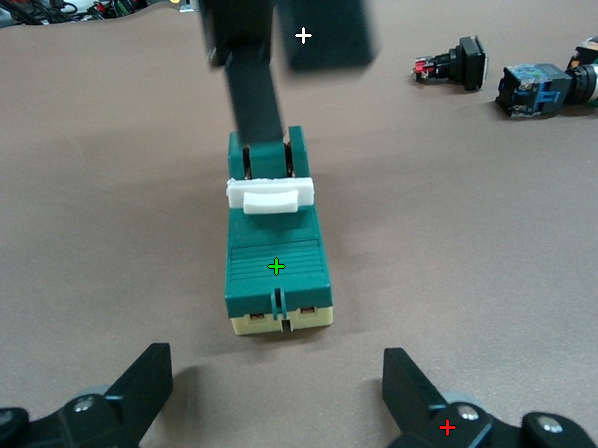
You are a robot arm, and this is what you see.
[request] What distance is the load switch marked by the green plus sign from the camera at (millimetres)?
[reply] 153 millimetres
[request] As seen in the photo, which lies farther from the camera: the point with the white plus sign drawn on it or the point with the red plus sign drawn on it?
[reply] the point with the white plus sign drawn on it
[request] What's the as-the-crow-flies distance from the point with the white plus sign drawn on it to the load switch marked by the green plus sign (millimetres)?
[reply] 88 millimetres
